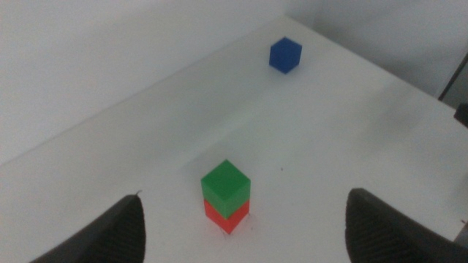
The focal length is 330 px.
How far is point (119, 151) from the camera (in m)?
0.636
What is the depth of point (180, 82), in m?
0.765
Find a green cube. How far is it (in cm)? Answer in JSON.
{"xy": [224, 183], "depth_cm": 45.9}
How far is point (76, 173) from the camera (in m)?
0.602
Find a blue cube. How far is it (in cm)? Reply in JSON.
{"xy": [285, 50], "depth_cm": 72.7}
